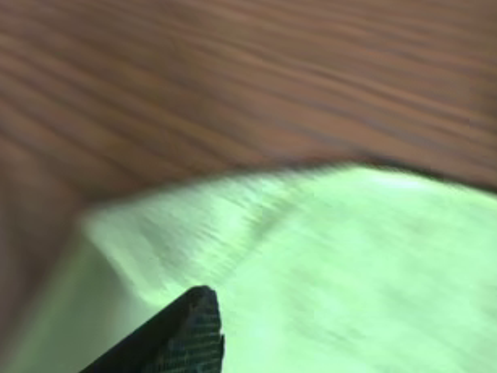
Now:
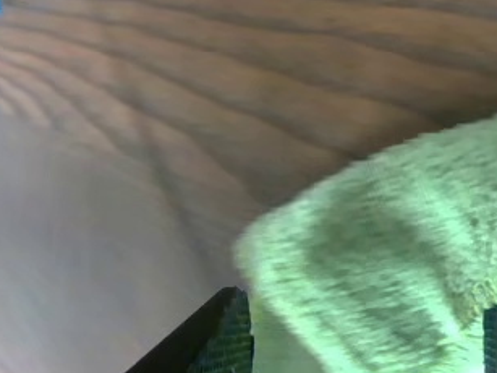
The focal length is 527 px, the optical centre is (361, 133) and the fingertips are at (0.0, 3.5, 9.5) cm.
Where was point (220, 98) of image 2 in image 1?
[79, 143]
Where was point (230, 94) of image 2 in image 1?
[88, 143]
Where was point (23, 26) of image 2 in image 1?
out of view
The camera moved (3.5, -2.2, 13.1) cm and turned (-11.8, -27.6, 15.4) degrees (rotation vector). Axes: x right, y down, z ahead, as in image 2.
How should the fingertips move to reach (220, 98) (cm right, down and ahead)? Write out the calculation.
Match in image 1: (79, 143)
Lens distortion: small
Corrected for the turn = (79, 143) rotated by (11.8, 27.6, -15.4) degrees = (350, 72)
Shift in x = 350 - 220 = 130 px
Pixels from centre = 350 - 361 = -11 px
Depth = (focal length · move right - pixels from centre · move ahead) / shift = (527 · 3.5 - (-11) · 13.1) / 130 = (1844.5 - (-144.1)) / 130 = 1988.6 / 130 = 15.3 cm
Right of the camera = (x - centre x) · depth / focal length = (220 - 361) · 15.3 / 527 = -4.1 cm
Down from the camera = (y - centre y) · depth / focal length = (98 - 133) · 15.3 / 527 = -1.0 cm
Offset = (right, down, depth) - fingertips = (-4.1, -1.0, 15.3) - (0.0, 3.5, 9.5) = (-4.1, -4.5, 5.8) cm
Is that point where the fingertips would close? no
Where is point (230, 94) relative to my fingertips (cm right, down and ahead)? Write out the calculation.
Match in image 1: (88, 143)
Lens distortion: small
Corrected for the turn = (88, 143) rotated by (11.8, 27.6, -15.4) degrees = (357, 70)
Shift in x = 357 - 230 = 127 px
Pixels from centre = 357 - 361 = -4 px
Depth = (focal length · move right - pixels from centre · move ahead) / shift = (527 · 3.5 - (-4) · 13.1) / 127 = (1844.5 - (-52.4)) / 127 = 1896.9 / 127 = 14.9 cm
Right of the camera = (x - centre x) · depth / focal length = (230 - 361) · 14.9 / 527 = -3.7 cm
Down from the camera = (y - centre y) · depth / focal length = (94 - 133) · 14.9 / 527 = -1.1 cm
Offset = (right, down, depth) - fingertips = (-3.7, -1.1, 14.9) - (0.0, 3.5, 9.5) = (-3.7, -4.6, 5.4) cm
Is that point where the fingertips would close? no
